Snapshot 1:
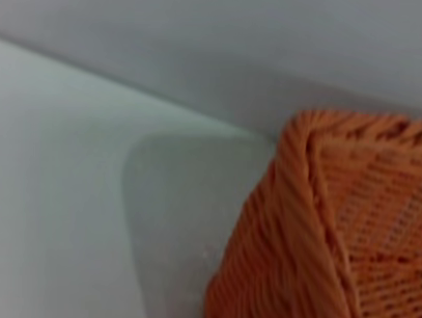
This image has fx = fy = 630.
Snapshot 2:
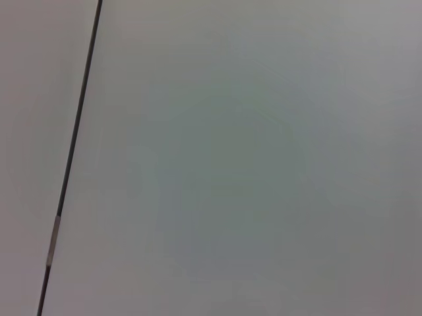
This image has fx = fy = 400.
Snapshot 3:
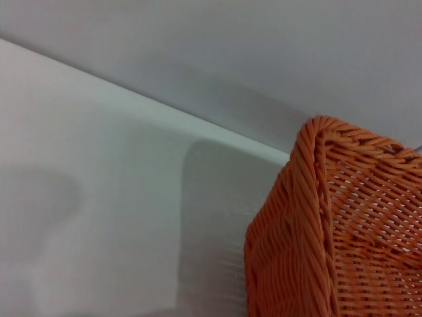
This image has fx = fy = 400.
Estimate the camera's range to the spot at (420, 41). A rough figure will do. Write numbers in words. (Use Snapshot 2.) forty-six centimetres
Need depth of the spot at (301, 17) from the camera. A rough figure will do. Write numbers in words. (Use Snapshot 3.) twenty-six centimetres
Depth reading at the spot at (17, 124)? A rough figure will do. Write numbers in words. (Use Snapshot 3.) twenty-five centimetres
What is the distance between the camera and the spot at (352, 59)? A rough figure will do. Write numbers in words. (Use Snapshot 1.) thirty-three centimetres
